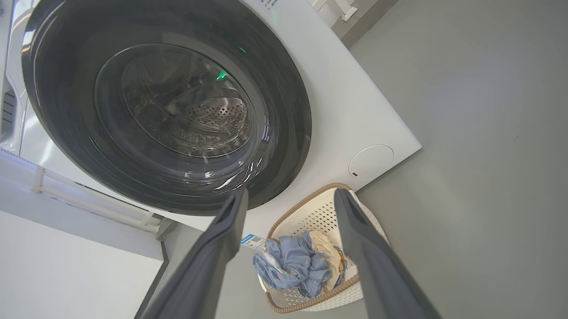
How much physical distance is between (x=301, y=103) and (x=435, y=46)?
0.559 meters

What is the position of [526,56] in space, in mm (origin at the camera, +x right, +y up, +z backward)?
(495, 207, -419)

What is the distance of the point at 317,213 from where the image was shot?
54.4 cm

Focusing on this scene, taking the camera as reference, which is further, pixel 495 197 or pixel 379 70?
pixel 379 70

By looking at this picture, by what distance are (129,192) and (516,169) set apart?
0.738 meters

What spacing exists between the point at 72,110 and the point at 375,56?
90.2 cm

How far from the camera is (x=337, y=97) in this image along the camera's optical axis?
391 mm

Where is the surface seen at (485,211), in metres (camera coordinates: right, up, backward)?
(0.339, -0.091, -0.358)

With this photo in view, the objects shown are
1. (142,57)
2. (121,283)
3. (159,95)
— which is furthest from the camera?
(121,283)

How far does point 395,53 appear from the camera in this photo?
747 millimetres

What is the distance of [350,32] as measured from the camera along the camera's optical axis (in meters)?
0.945

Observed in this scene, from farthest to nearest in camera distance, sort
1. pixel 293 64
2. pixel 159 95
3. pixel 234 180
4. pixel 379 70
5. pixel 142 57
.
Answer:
pixel 379 70 > pixel 234 180 > pixel 159 95 > pixel 142 57 > pixel 293 64

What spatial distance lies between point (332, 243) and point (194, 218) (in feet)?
1.174

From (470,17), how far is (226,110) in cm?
71.0

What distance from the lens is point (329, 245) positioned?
1.621 feet

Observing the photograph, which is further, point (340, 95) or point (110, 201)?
point (110, 201)

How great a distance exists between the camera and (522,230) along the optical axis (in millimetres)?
310

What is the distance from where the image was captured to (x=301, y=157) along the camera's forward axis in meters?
0.418

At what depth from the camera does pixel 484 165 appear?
390 mm

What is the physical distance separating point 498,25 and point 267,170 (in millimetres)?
654

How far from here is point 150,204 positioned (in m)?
0.493

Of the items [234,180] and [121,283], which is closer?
[234,180]

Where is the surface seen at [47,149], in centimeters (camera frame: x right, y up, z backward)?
(-46.7, 1.6, -40.9)
